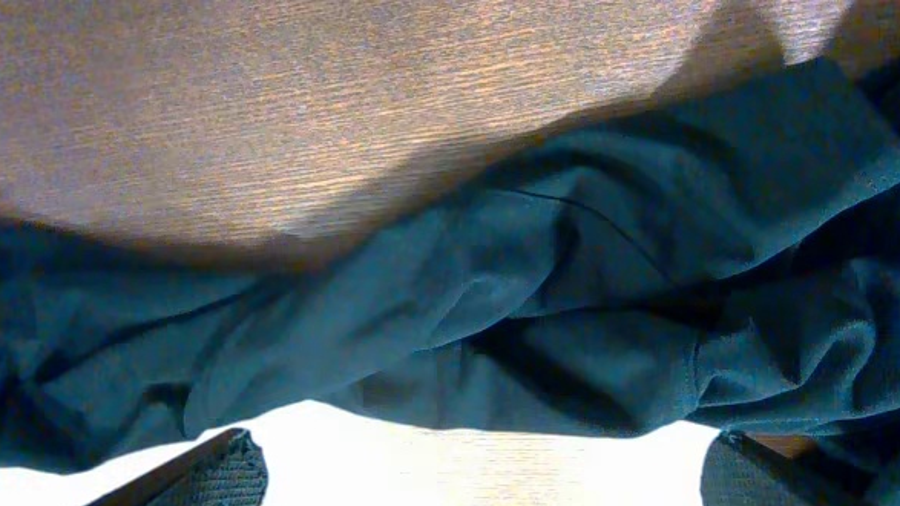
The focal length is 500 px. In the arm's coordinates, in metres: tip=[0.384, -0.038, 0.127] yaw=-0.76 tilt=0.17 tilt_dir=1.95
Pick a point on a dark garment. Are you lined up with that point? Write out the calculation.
Dark garment: at (620, 293)
Going straight down, the gripper lands at: (524, 272)
Offset right in the image ≈ 0.037 m
Offset up in the image ≈ -0.005 m
Image right, in the arm's axes = (cos(yaw), sin(yaw)) = (cos(-0.76), sin(-0.76)) = (0.725, -0.689)
Image up, in the arm's axes = (-sin(yaw), cos(yaw)) = (0.689, 0.725)
Move = offset right × image right + offset up × image up = 0.037 × (0.725, -0.689) + (-0.005) × (0.689, 0.725) = (0.023, -0.029) m
New position = tip + move = (0.384, -0.038) + (0.023, -0.029) = (0.407, -0.067) m
Length of the move = √(0.023² + (-0.029)²) = 0.037 m
Lined up (within 0.02 m)? 0.037 ≥ 0.02, so no
